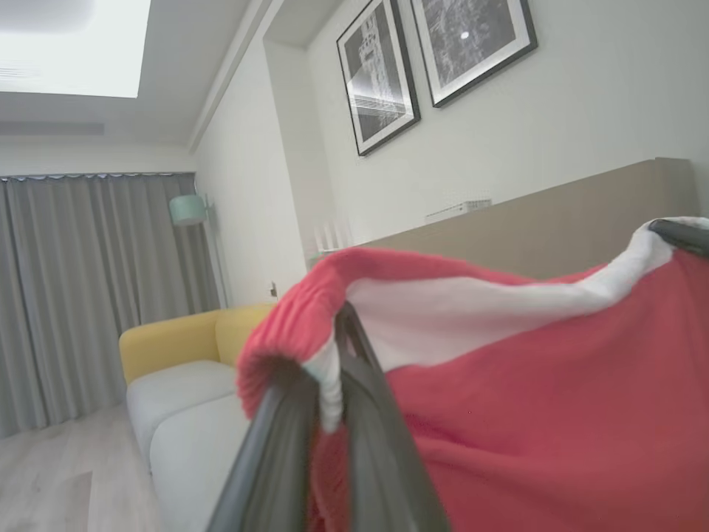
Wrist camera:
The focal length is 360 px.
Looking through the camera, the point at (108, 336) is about 292 cm away.
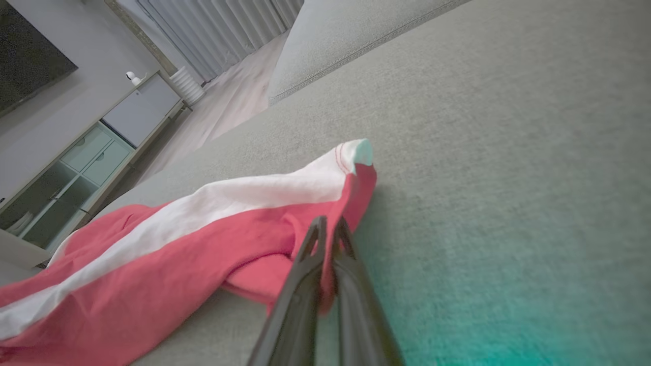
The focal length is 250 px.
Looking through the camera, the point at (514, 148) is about 11 cm away.
